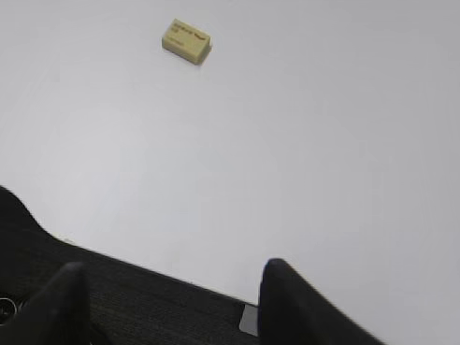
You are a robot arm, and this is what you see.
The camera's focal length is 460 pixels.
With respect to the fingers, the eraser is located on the right.
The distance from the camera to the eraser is 348mm.
